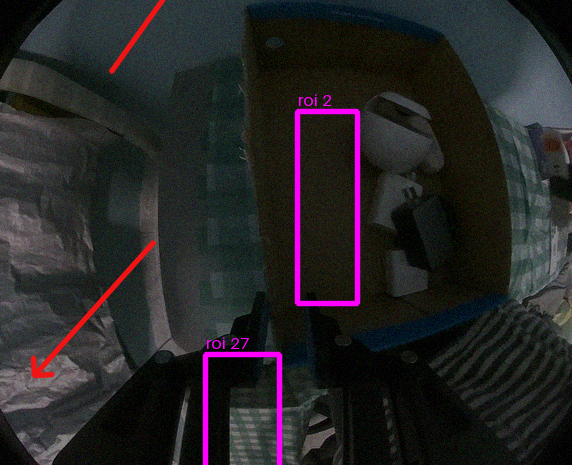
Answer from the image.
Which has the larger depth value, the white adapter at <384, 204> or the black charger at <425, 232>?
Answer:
the white adapter
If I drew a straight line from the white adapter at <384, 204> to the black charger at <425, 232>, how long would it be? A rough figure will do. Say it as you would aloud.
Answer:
two inches
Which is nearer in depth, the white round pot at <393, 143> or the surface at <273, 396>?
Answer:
the white round pot at <393, 143>
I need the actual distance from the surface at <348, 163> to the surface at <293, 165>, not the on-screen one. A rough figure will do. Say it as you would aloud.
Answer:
two inches
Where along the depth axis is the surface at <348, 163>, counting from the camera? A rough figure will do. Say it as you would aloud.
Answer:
nine inches
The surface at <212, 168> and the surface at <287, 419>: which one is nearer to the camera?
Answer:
the surface at <212, 168>
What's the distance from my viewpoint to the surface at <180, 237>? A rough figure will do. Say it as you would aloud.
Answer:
nine inches
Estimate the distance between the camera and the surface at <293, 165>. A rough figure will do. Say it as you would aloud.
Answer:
nine inches
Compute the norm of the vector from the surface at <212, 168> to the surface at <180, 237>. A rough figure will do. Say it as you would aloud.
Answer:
three inches
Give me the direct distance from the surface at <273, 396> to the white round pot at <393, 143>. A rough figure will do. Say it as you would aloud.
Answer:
thirty-three inches
